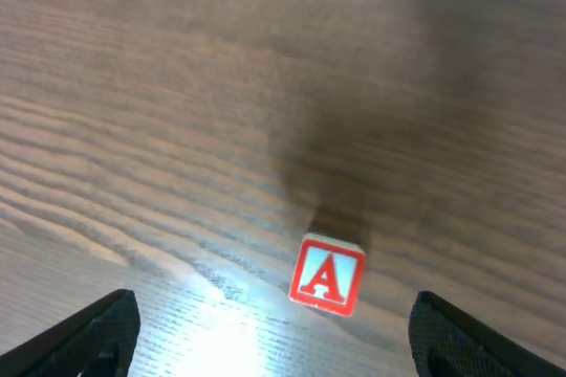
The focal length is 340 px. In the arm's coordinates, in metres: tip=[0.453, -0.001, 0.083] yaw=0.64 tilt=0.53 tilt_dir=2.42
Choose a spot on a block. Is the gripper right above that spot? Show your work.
Block: pixel (328, 276)
Where the gripper would land: (289, 260)
Offset right in the image: about 0.020 m
Offset up in the image: about -0.002 m
Image right, in the arm's axes = (cos(yaw), sin(yaw)) = (cos(0.64), sin(0.64)) = (0.802, 0.597)
Image up, in the arm's axes = (-sin(yaw), cos(yaw)) = (-0.597, 0.802)
Move = offset right * image right + offset up * image up = 0.020 * (0.802, 0.597) + (-0.002) * (-0.597, 0.802) = (0.017, 0.010) m
Target = tip + move = (0.453, -0.001) + (0.017, 0.010) = (0.470, 0.009) m
Length of the move = sqrt(0.017^2 + 0.010^2) = 0.01972 m
Lined up (within 0.02 m)? 0.01972 < 0.02, so yes
